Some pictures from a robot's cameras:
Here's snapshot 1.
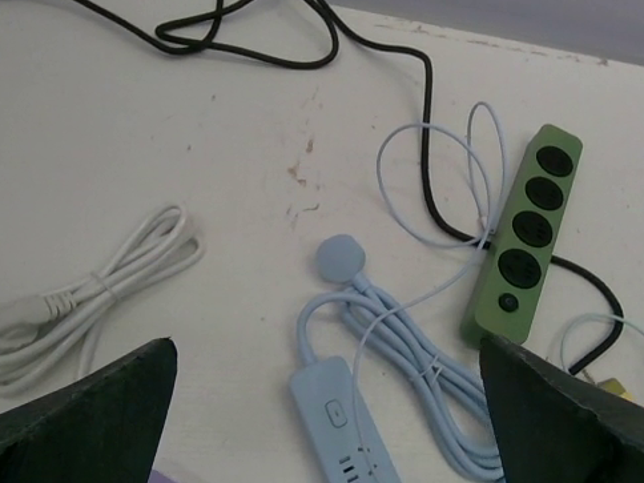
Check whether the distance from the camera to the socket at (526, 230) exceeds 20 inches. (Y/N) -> N.
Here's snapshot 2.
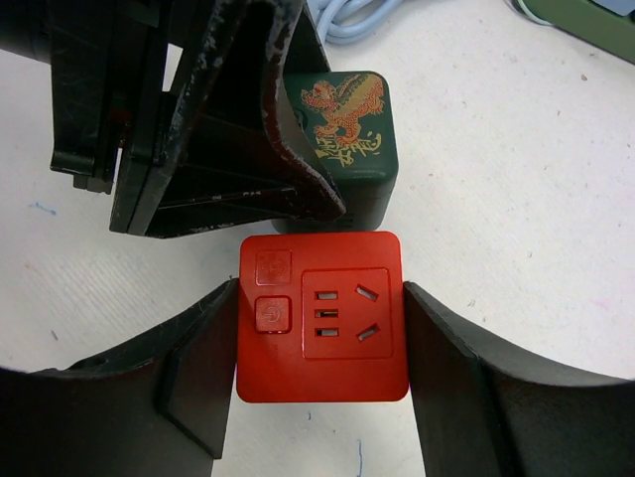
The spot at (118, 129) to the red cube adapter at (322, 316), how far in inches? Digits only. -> 3.4
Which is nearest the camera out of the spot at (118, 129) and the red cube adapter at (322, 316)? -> spot at (118, 129)
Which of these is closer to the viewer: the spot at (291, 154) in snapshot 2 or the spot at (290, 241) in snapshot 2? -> spot at (291, 154) in snapshot 2
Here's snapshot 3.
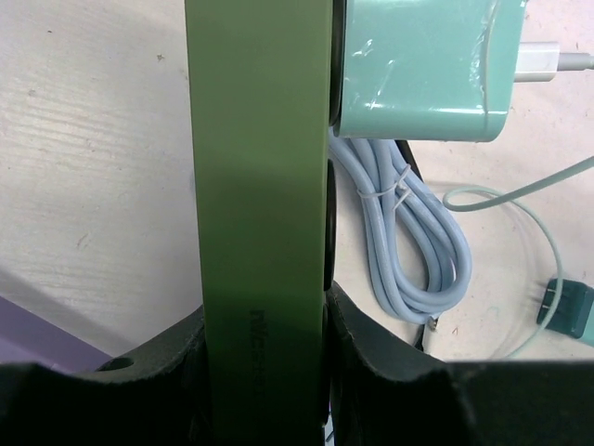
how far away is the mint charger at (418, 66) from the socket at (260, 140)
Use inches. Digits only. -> 1.6
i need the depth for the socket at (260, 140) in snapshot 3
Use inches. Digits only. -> 2.8
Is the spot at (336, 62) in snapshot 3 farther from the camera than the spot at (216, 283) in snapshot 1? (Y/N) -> N.
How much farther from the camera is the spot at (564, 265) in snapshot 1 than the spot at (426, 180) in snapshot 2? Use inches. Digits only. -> 6.3
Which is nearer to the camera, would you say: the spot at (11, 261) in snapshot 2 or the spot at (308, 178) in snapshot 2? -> spot at (308, 178) in snapshot 2
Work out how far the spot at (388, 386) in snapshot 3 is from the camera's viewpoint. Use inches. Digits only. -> 1.8
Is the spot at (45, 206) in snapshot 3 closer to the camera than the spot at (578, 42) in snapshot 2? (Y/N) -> Y.
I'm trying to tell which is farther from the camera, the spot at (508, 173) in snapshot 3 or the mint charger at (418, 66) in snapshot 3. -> spot at (508, 173) in snapshot 3
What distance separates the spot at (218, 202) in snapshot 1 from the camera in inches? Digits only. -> 17.4
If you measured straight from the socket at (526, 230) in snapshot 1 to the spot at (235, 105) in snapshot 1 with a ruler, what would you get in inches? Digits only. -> 11.3
